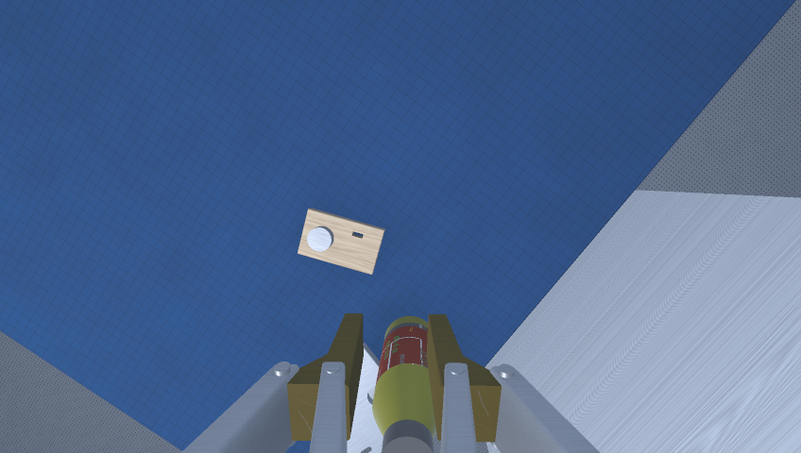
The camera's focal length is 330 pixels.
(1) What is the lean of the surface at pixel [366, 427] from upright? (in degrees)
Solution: 90
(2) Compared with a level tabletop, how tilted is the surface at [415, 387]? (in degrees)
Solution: 67
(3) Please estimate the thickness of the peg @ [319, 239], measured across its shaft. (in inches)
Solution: 0.8
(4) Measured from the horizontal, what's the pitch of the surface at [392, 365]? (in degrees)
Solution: 90
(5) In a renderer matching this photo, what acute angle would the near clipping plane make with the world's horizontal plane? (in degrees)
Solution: 8
